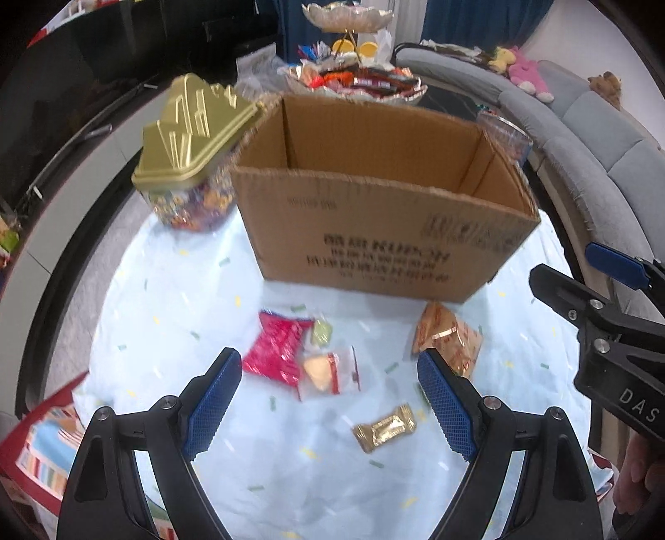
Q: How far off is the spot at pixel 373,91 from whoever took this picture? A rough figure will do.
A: Approx. 36 cm.
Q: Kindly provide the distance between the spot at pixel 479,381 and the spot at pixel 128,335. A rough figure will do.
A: Approx. 42 cm.
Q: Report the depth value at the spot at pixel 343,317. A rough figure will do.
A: Approx. 26 cm.
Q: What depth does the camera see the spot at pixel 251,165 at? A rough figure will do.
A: Approx. 18 cm.
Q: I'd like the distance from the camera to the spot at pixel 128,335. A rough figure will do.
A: Approx. 24 cm.
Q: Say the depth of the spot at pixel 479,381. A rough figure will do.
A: Approx. 23 cm.
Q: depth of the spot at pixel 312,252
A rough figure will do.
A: Approx. 22 cm.
